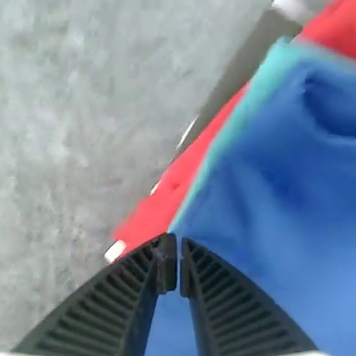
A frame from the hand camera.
The estimated depth of point (x=81, y=21) from the camera is 18.2 cm.
The estimated depth of point (x=53, y=103) from the camera is 19.4 cm.
The estimated depth of point (x=139, y=179) from the camera is 20.8 cm.
The estimated depth of point (x=288, y=348) from the camera is 8.1 cm.
The estimated depth of point (x=196, y=298) from the camera is 10.2 cm.
The estimated depth of point (x=45, y=182) from the camera is 20.8 cm.
The picture puts point (x=95, y=300) at a depth of 9.9 cm.
